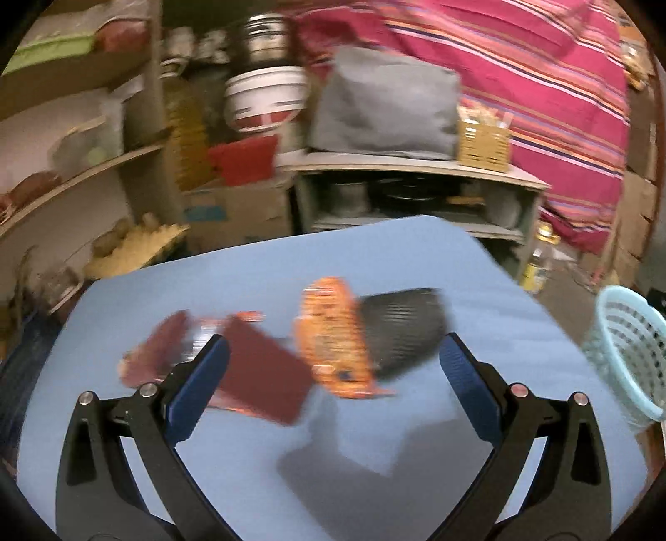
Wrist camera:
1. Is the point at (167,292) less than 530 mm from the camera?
Yes.
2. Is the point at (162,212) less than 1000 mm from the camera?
Yes.
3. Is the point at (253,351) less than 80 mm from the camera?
No.
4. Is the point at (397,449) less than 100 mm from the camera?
No.
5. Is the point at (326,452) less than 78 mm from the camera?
No.
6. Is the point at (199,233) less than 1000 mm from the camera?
Yes.
